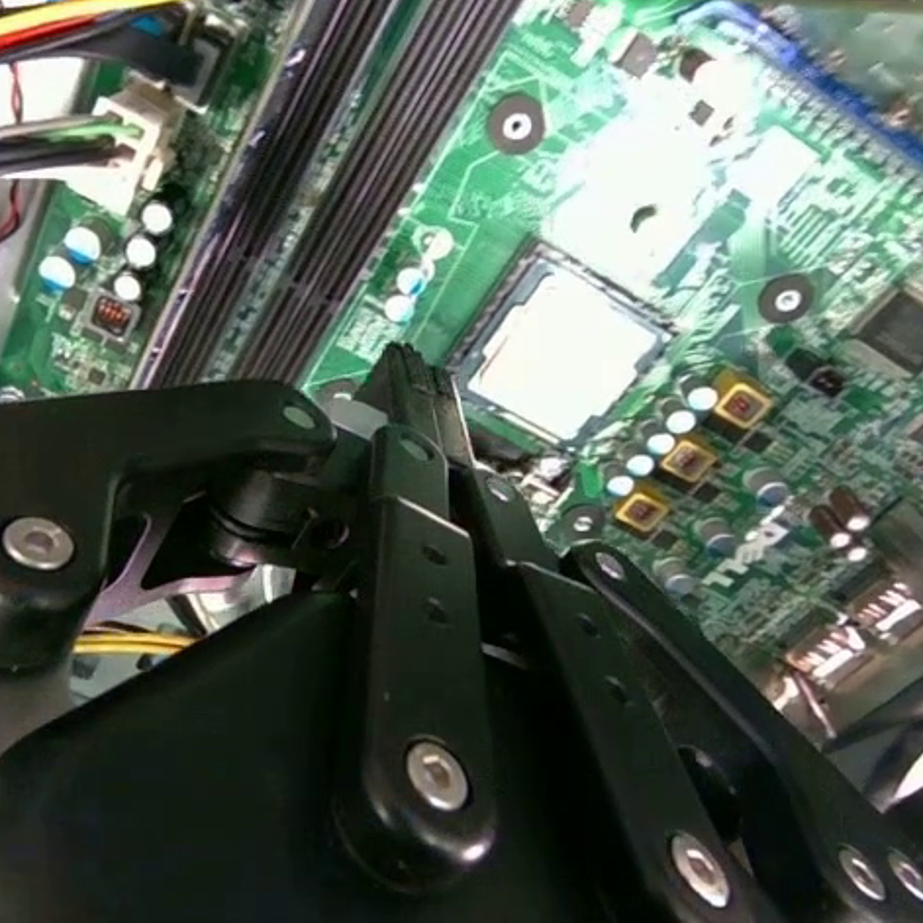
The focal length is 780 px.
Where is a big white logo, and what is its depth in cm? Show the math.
Pixel: (771, 532)
Edges: (714, 585), (779, 525)
Span in the image = sqrt((779 - 714)^2 + (585 - 525)^2) = 88 px
Real span ≈ 2.5 cm
Distance = focal length * real span / span in the image = 780 * 2.5 / 88 = 22.2 cm
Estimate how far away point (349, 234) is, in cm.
17.0
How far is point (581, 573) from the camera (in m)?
0.117
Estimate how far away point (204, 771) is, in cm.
6.2
